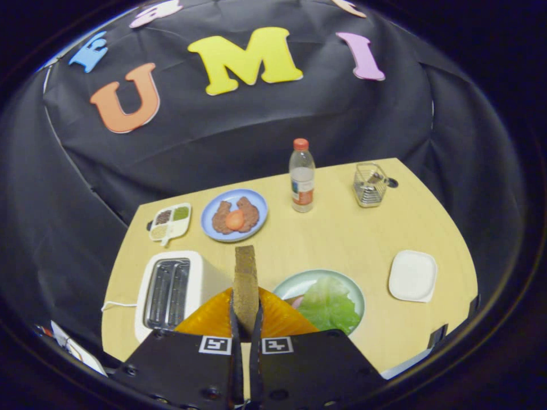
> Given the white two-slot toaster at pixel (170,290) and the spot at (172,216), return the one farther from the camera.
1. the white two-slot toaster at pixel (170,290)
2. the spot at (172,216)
2
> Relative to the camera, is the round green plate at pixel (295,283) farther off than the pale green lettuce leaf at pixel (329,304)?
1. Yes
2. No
1
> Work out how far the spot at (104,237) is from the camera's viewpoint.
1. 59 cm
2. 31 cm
1
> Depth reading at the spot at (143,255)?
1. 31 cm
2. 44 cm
2
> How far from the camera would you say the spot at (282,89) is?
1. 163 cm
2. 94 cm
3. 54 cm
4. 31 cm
3
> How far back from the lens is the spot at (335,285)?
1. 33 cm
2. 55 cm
1
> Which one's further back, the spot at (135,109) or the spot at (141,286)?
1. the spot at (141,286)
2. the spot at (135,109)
2
